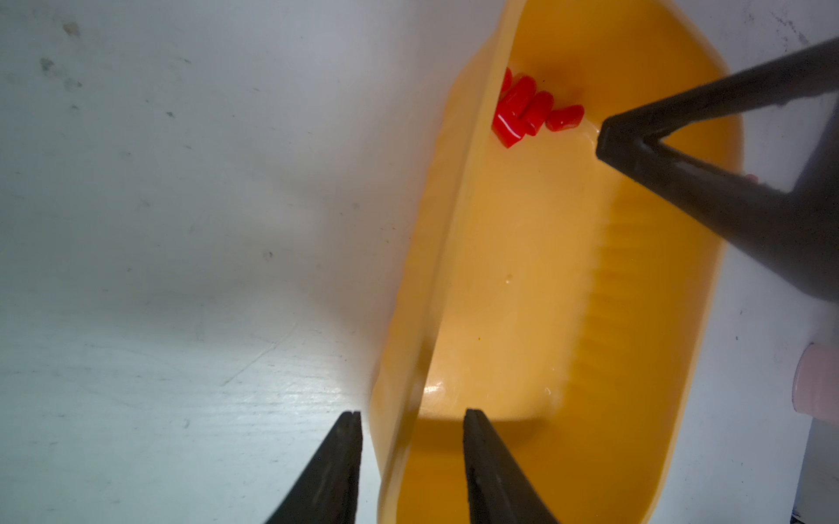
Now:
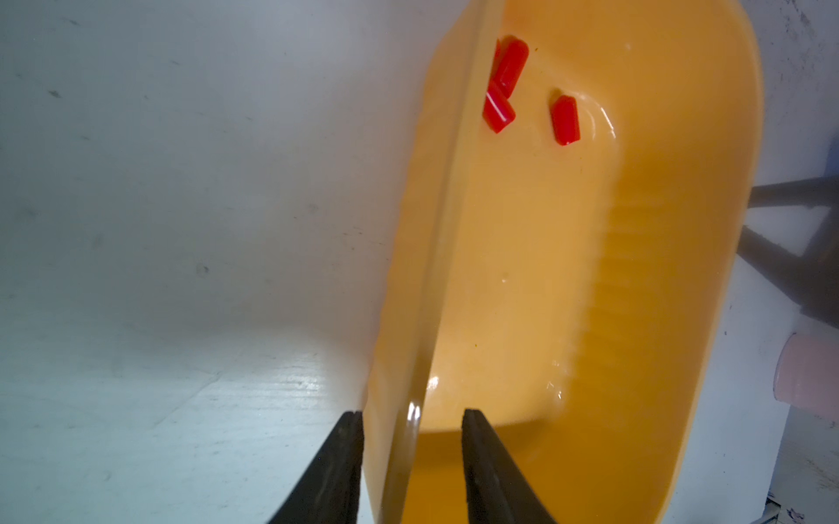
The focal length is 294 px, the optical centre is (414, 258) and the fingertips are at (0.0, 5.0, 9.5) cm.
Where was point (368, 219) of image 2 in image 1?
[397, 218]
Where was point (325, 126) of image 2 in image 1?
[365, 139]
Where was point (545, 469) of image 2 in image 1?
[544, 466]
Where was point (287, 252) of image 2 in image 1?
[333, 242]
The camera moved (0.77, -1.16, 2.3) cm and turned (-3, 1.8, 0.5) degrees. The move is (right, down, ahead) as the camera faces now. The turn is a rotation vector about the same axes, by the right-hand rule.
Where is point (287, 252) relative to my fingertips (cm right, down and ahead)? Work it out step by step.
Same point in image 1: (333, 242)
Lens distortion: small
Without the rotation = (333, 242) rotated by (3, -1.8, -0.5) degrees = (322, 227)
Disparity in x = 322 - 287 = 35 px
Pixels from centre = 322 - 414 = -92 px
Depth = (focal length * move right - pixels from centre * move ahead) / disparity = (294 * 0.77 - (-92) * 2.3) / 35 = (226.38 - (-211.6)) / 35 = 437.98 / 35 = 12.5 cm
Right of the camera = (x - centre x) * depth / focal length = (287 - 414) * 12.5 / 294 = -5.4 cm
Down from the camera = (y - centre y) * depth / focal length = (252 - 258) * 12.5 / 294 = -0.3 cm
Offset = (right, down, depth) - fingertips = (-5.4, -0.3, 12.5) - (0.0, 5.0, 9.5) = (-5.4, -5.3, 3.0) cm
Between the fingers? no
